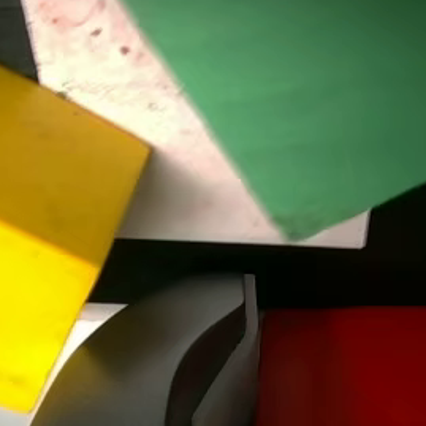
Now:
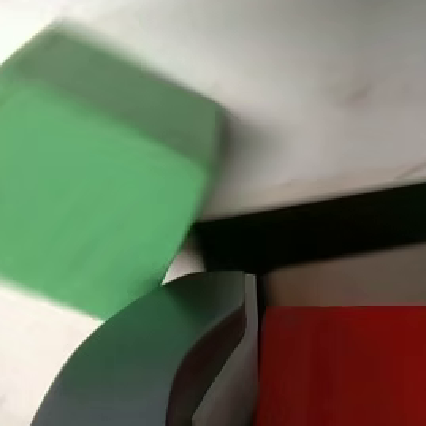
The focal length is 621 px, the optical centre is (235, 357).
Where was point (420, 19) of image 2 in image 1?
out of view
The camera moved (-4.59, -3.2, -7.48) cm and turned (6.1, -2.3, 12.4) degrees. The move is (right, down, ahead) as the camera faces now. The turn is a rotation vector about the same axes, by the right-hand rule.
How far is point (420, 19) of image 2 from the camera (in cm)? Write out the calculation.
Same point in image 1: out of view, so can't triangulate
Depth by eye ≈ 12.4 cm
